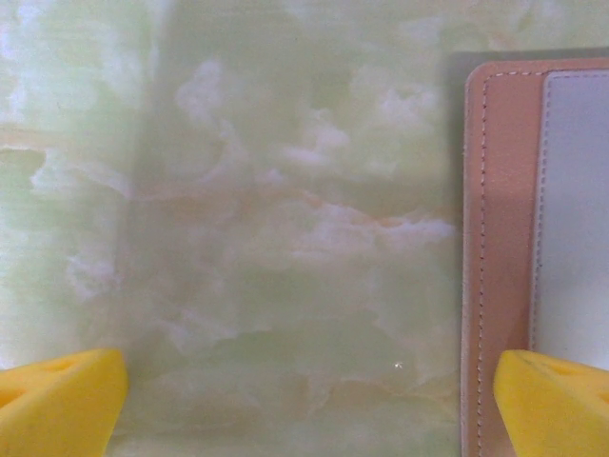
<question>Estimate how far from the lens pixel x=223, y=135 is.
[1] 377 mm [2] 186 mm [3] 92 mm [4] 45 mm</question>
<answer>3</answer>
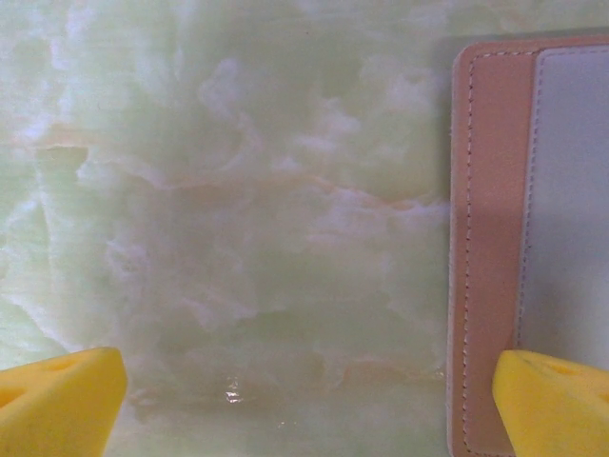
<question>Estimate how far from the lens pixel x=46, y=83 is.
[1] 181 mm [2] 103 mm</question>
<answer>2</answer>
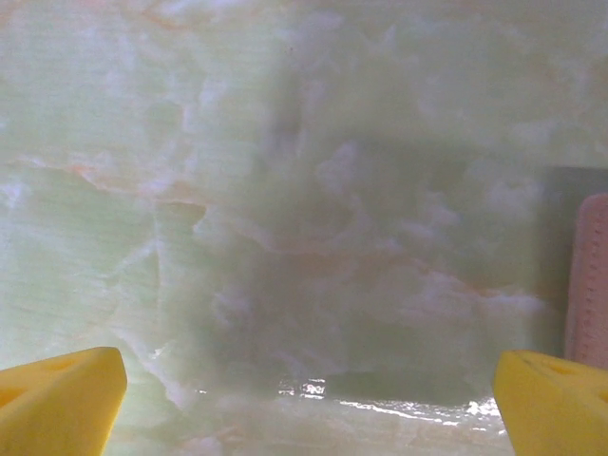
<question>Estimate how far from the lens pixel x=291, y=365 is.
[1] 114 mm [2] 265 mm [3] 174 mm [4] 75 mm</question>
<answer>1</answer>
